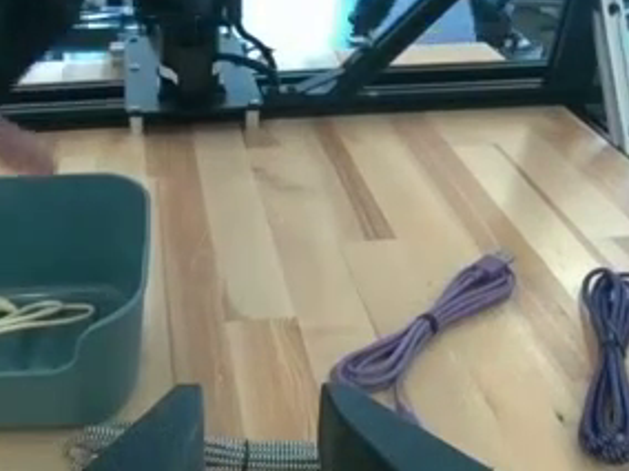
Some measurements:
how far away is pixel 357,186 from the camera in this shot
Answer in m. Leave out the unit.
0.60
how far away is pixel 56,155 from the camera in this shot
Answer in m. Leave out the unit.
0.61
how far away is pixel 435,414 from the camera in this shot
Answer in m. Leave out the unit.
0.39
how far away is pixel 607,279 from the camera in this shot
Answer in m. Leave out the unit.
0.49
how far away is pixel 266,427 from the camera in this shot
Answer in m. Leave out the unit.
0.37
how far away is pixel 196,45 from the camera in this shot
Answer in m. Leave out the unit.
0.65
